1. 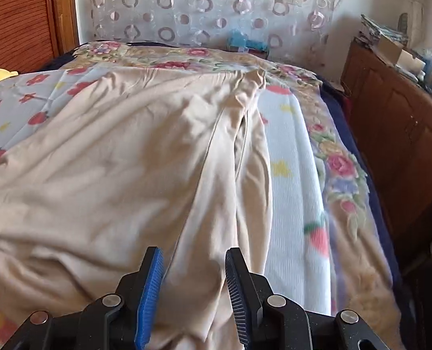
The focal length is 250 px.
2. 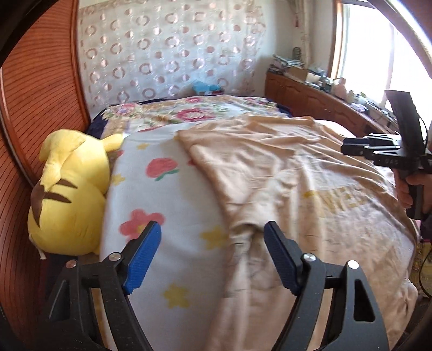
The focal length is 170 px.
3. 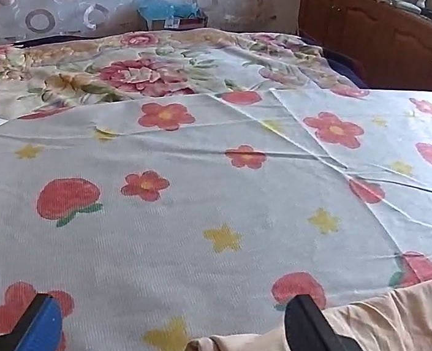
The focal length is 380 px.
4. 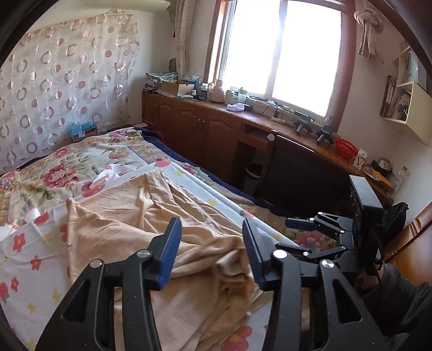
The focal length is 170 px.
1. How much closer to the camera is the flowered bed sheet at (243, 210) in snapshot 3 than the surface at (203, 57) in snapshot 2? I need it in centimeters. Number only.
131.1
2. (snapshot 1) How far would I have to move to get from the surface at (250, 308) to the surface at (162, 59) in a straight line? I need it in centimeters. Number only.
124.8
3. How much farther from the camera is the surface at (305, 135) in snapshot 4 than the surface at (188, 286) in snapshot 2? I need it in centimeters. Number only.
100.6
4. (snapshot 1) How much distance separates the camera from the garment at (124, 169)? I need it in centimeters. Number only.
16.7
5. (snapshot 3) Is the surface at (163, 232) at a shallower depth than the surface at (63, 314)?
no
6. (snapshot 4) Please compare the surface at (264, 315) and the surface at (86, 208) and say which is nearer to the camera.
surface at (264, 315)
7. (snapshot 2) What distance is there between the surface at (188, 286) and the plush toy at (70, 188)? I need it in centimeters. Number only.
38.8
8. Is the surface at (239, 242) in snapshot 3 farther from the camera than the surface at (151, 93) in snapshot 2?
no
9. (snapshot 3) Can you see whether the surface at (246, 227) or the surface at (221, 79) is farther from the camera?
surface at (221, 79)
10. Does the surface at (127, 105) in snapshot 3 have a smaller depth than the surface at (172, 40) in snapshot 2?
yes
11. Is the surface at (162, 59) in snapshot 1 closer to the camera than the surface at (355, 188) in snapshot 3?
no
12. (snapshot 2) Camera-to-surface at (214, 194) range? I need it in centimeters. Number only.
21.4
